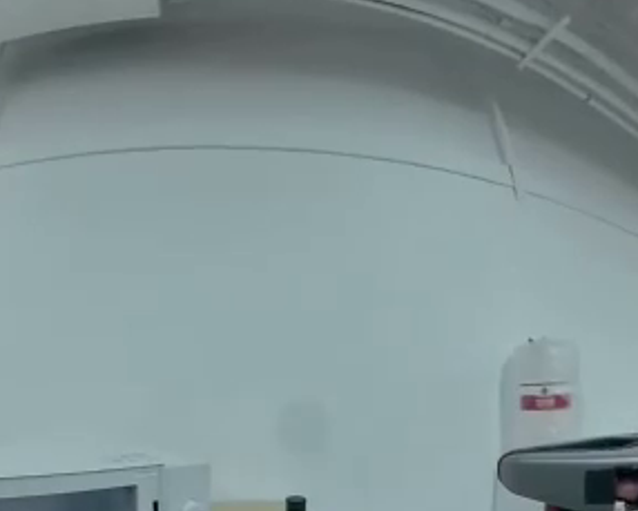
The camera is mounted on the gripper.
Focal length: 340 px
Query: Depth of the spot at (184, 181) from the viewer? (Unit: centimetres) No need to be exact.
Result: It's about 132 cm away.
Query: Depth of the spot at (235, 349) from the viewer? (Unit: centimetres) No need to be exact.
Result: It's about 110 cm away.
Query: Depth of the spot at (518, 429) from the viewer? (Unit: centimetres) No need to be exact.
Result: It's about 119 cm away.
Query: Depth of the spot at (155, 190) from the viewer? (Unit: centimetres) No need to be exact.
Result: It's about 127 cm away.
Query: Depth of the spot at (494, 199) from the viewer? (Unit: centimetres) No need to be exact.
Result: It's about 174 cm away.
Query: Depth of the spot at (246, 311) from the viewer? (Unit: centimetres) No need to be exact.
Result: It's about 117 cm away.
